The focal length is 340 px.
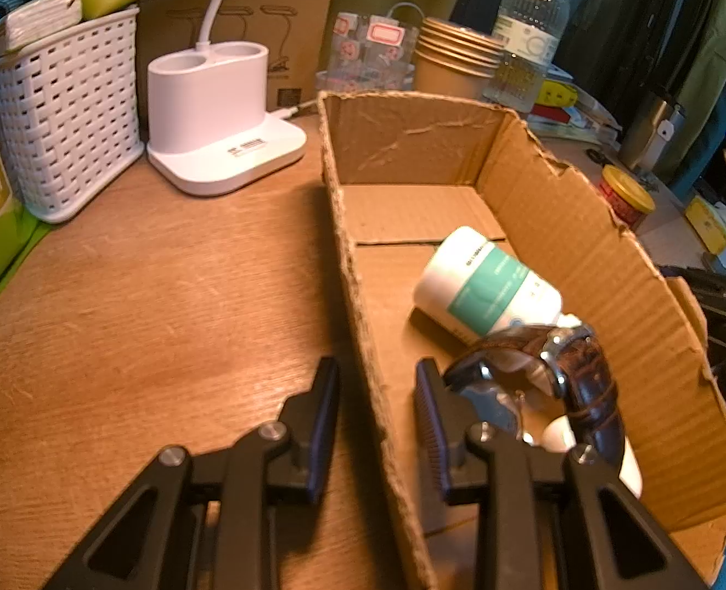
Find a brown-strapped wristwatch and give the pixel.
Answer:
(568, 375)

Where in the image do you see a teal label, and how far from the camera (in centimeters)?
[486, 282], 12.3 centimeters

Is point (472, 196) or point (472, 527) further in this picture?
point (472, 196)

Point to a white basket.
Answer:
[69, 112]

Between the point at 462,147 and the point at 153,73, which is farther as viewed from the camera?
the point at 462,147

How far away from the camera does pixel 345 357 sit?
140 mm

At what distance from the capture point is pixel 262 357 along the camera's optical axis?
13.2 cm

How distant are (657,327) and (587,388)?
72 millimetres

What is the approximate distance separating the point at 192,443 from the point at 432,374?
9.0cm

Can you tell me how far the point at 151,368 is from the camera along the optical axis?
0.117 m

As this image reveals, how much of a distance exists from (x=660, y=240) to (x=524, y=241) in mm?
286

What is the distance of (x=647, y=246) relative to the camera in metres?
0.268

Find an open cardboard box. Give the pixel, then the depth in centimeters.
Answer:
(585,216), 14.1 centimeters

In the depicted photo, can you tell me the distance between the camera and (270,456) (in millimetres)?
71

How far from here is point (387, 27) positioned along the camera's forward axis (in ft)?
0.569

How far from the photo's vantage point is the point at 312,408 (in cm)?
9.1

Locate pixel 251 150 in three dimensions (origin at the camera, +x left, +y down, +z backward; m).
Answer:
(0.075, -0.096, -0.201)

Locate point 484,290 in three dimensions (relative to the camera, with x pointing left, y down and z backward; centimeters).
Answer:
(-4.6, -0.2, -12.2)

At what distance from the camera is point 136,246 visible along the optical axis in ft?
0.495

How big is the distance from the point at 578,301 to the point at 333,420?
5.31 inches

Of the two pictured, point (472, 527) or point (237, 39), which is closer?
point (472, 527)
